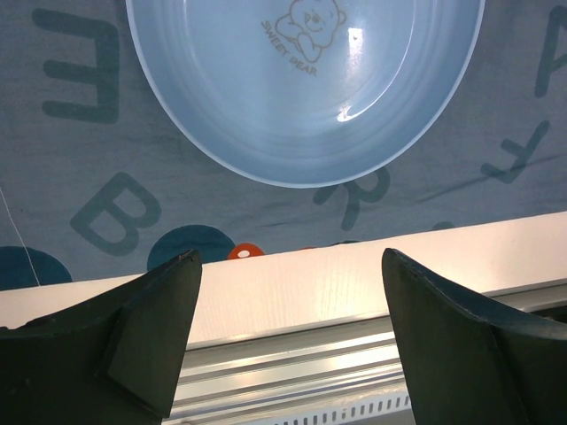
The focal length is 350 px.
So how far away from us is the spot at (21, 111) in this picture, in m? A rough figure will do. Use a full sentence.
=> In camera coordinates, the spot at (21, 111) has a depth of 0.20 meters.
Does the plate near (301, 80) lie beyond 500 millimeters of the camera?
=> no
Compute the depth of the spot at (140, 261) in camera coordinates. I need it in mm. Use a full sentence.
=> In this image, the depth of the spot at (140, 261) is roughly 260 millimeters.
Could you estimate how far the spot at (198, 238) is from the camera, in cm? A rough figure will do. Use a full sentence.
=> From the viewpoint of this photo, the spot at (198, 238) is 26 centimeters away.
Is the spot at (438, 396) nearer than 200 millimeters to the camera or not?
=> yes
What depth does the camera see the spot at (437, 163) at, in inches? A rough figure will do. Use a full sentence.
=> From where the picture was taken, the spot at (437, 163) is about 11 inches away.
